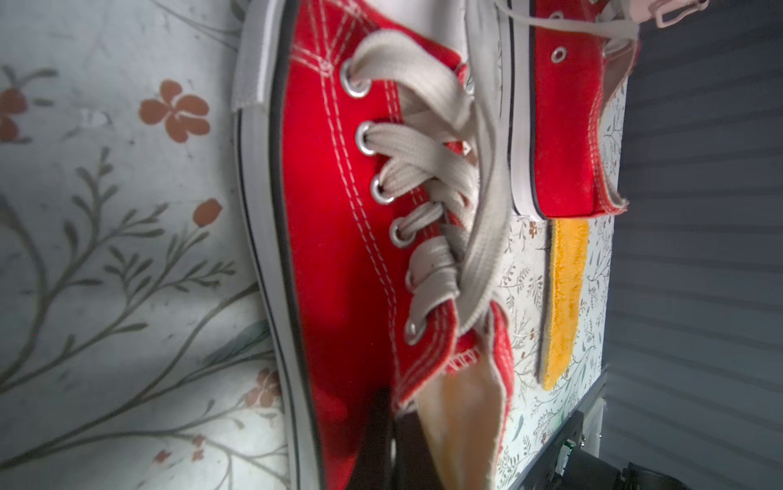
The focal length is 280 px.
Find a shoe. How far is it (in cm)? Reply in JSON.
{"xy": [376, 227], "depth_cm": 9.1}
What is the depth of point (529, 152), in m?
0.20
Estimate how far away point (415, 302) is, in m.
0.08
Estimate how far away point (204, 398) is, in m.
0.10
